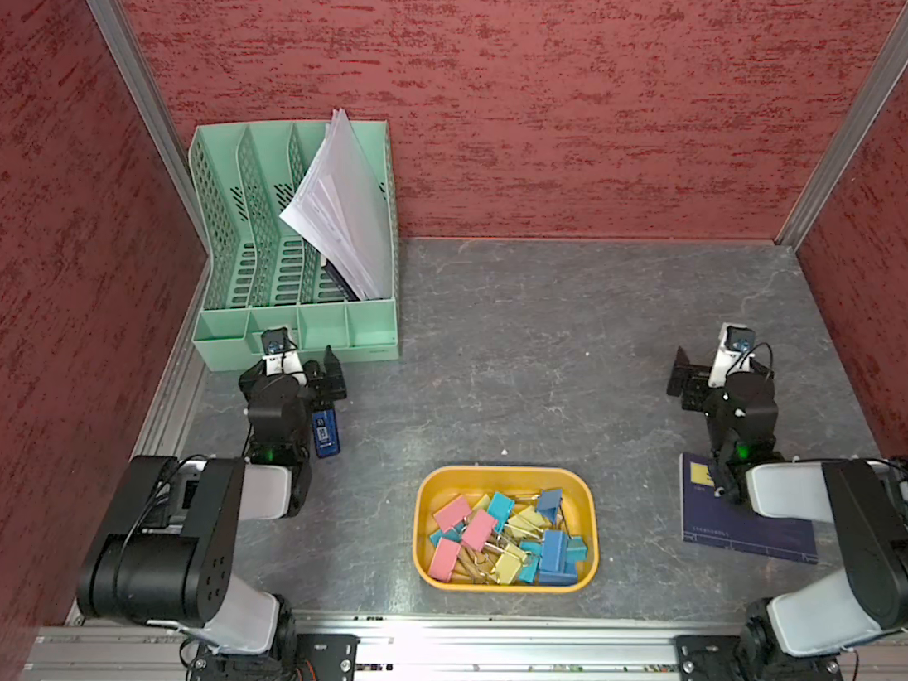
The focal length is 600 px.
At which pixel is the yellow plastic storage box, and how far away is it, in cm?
(580, 485), 84.7 cm
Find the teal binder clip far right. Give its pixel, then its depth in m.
(499, 510), 0.842 m
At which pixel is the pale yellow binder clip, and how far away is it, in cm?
(525, 524), 84.7 cm
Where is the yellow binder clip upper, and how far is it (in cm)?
(507, 566), 80.4 cm
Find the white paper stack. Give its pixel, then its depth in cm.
(341, 205), 95.6 cm
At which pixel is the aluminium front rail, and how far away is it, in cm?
(574, 671), 76.6 cm
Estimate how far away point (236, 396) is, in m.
1.004
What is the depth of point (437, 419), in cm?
98.3
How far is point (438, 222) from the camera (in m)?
1.241
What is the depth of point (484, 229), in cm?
125.4
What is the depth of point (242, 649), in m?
0.607
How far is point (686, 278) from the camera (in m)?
1.179
